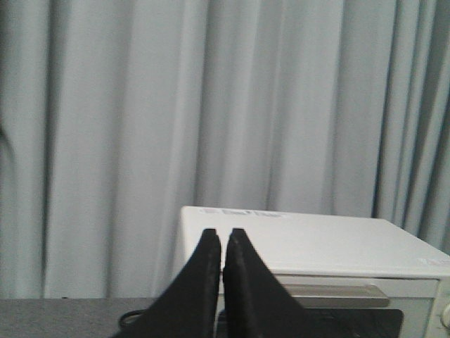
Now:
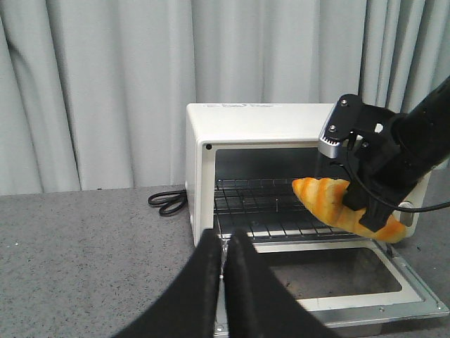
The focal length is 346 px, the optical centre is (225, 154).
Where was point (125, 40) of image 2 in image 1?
[123, 132]
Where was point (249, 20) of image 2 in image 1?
[257, 122]
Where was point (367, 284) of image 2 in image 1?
out of view
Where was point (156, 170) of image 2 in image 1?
[137, 279]
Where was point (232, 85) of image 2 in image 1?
[235, 187]
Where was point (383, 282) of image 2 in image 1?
out of view
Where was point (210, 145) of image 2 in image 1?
hidden
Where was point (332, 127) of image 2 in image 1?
moved
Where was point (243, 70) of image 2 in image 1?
[248, 172]
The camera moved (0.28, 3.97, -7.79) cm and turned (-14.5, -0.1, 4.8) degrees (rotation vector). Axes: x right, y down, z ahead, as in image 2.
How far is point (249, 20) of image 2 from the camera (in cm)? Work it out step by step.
In image 1: (257, 122)
Lens distortion: small
Without the rotation = (257, 122) rotated by (14.5, 0.1, -4.8) degrees = (253, 27)
Disparity in y = 27 − 20 = 7 px, too small to triangulate
Depth ≈ 69.8 cm
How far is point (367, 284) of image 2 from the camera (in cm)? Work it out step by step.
In image 1: out of view, so can't triangulate
Depth ≈ 49.6 cm
